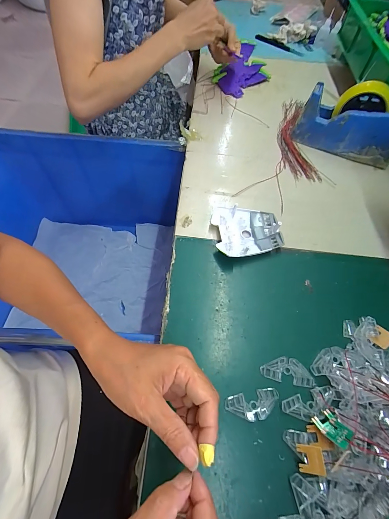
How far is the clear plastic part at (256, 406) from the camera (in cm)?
29.5
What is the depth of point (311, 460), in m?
0.263
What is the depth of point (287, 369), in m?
0.316
